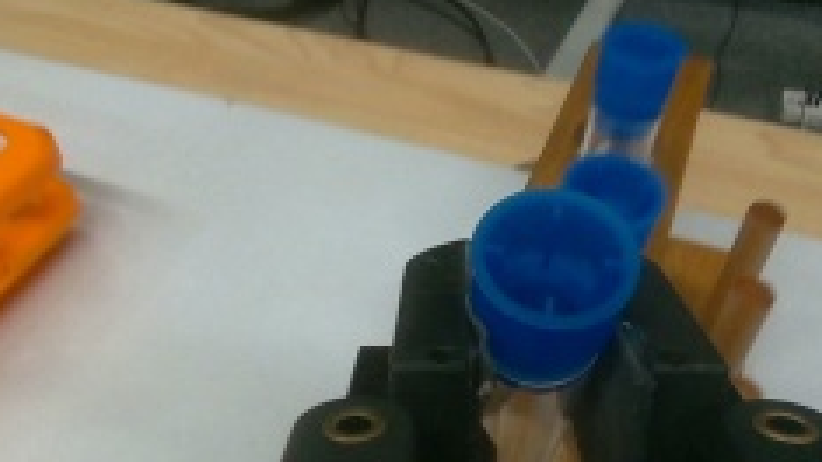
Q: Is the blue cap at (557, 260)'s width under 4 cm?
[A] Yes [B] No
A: A
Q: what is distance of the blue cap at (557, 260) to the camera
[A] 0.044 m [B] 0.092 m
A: B
